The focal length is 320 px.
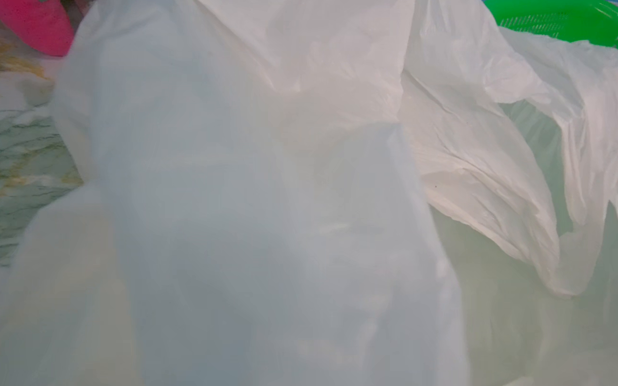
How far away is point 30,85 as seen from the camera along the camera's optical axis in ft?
1.05

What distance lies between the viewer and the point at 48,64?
13.19 inches

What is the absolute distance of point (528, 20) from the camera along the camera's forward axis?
1.144 ft

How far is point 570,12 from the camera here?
0.36m

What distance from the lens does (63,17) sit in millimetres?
328

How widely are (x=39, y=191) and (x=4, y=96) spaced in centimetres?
9.5

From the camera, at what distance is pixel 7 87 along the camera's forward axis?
0.32 m

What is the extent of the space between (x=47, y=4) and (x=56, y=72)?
0.160 feet

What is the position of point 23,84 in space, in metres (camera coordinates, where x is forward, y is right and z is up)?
(0.320, -0.226, 0.081)

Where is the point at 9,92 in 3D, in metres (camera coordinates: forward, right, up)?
(0.315, -0.231, 0.073)

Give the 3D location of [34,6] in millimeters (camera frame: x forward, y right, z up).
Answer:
(312, -210, 136)

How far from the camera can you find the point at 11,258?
243mm

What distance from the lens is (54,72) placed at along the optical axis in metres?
0.33
